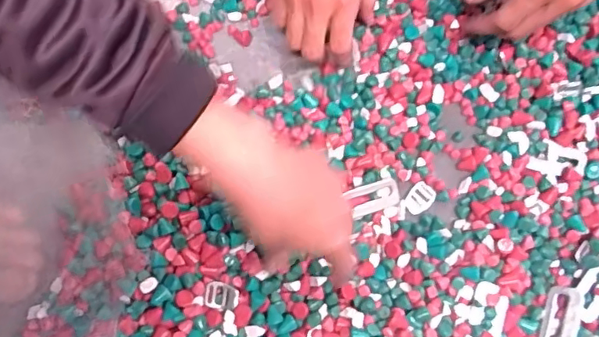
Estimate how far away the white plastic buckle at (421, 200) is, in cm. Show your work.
Edges: (429, 185), (409, 213)
Physical span ≈ 3.1 cm
Span in pixels = √((429 − 409)² + (213 − 185)²) = 34 px
Focal length ≈ 540 px
Depth = focal length × physical span / span in pixels = 540 × 3.1 / 34 = 49.2 cm
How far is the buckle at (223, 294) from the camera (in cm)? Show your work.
Edges: (203, 296), (239, 296)
Physical span ≈ 3.0 cm
Span in pixels = 239 − 203 = 36 px
Depth = focal length × physical span / span in pixels = 540 × 3.0 / 36 = 45.0 cm
